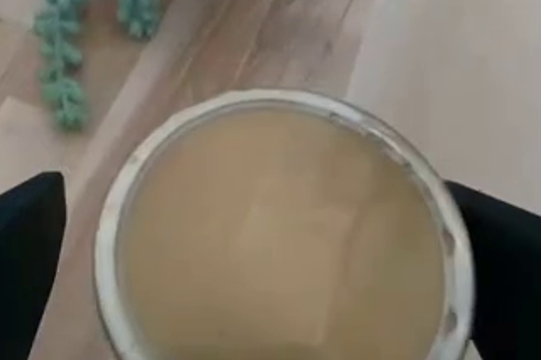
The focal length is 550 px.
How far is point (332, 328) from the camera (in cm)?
8.6
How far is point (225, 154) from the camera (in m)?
0.10
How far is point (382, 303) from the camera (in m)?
0.09
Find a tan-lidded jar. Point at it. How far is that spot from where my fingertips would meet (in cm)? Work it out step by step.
Where the fingertips would meet: pixel (250, 201), depth ≈ 10.9 cm
Tan-lidded jar: pixel (279, 247), depth ≈ 9.1 cm
Ahead = object depth - fingertip depth = 9.1 - 10.9 = -1.8 cm
Right of the fingertips ≈ 0.3 cm
Down from the fingertips ≈ 0.5 cm
Straight-line distance = √(ahead² + right² + down²) = √((-1.8)² + 0.3² + 0.5²) = 1.9 cm
